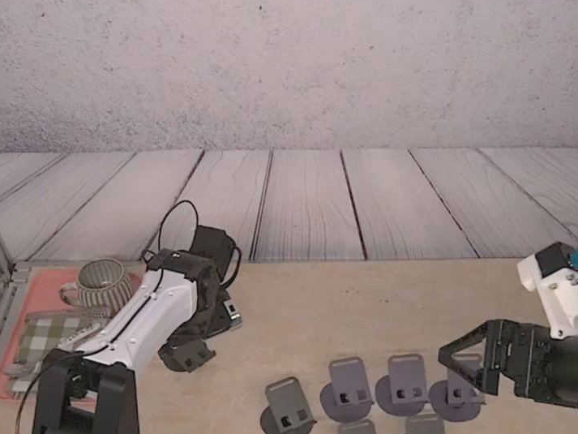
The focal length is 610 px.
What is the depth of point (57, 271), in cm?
124.9
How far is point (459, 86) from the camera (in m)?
0.99
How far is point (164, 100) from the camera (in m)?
1.01
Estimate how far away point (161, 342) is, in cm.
69.5
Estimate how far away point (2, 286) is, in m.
1.27
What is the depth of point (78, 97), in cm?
100.5
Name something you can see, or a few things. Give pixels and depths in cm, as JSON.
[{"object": "striped ceramic cup", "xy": [98, 283], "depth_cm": 118.0}]
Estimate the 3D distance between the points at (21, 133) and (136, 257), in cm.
32.9
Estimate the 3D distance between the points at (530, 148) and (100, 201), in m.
0.79
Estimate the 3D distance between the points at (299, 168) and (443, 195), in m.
0.28
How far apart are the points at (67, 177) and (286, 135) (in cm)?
40.6
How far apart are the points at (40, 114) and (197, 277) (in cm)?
50.3
